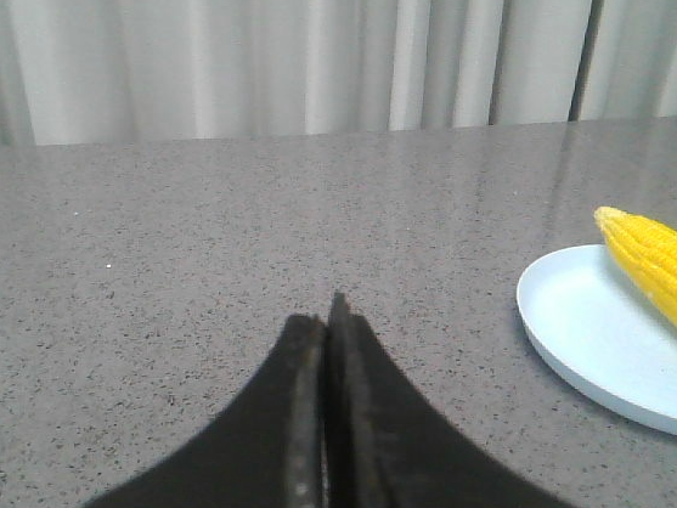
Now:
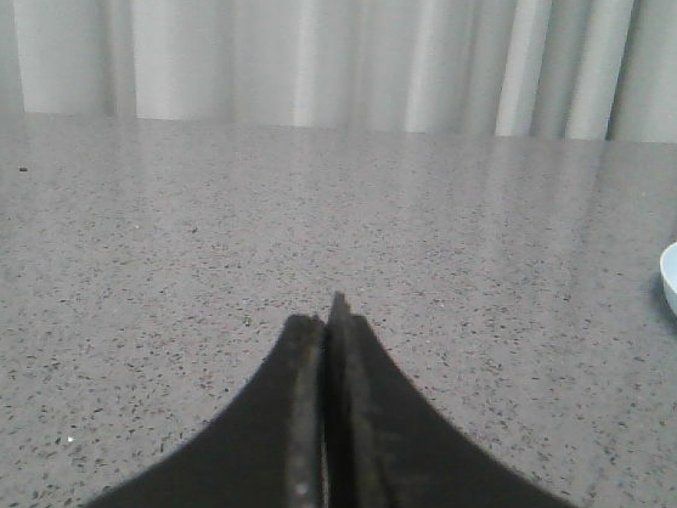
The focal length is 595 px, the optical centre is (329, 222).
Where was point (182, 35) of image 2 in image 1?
[71, 58]
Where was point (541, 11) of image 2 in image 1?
[421, 12]
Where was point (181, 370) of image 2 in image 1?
[115, 462]
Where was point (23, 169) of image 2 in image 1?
out of view
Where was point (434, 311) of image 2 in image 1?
hidden
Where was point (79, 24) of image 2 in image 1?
out of view
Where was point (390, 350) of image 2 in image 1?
hidden
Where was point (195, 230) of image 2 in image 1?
[111, 291]
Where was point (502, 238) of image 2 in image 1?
[393, 264]
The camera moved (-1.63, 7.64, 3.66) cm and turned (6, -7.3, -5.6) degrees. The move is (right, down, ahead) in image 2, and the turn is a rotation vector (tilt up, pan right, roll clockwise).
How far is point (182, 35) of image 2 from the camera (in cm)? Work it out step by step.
Match in image 1: (71, 58)
Lens distortion: small
Corrected for the turn = (71, 58) rotated by (-6, 7.3, 5.6) degrees = (175, 110)
Shift in y = 110 - 35 = 75 px
Pixels from centre = 110 - 222 = -112 px
Depth = (focal length × move down - pixels from centre × move ahead) / shift = (595 × 7.64 - (-112) × 3.66) / 75 = (4545.8 - (-409.92)) / 75 = 4955.72 / 75 = 66.1 cm
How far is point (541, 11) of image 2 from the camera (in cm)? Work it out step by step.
Match in image 1: (421, 12)
Lens distortion: small
Corrected for the turn = (421, 12) rotated by (-6, 7.3, 5.6) degrees = (514, 88)
Shift in y = 88 - 11 = 77 px
Pixels from centre = 88 - 222 = -134 px
Depth = (focal length × move down - pixels from centre × move ahead) / shift = (595 × 7.64 - (-134) × 3.66) / 77 = (4545.8 - (-490.44)) / 77 = 5036.24 / 77 = 65.4 cm
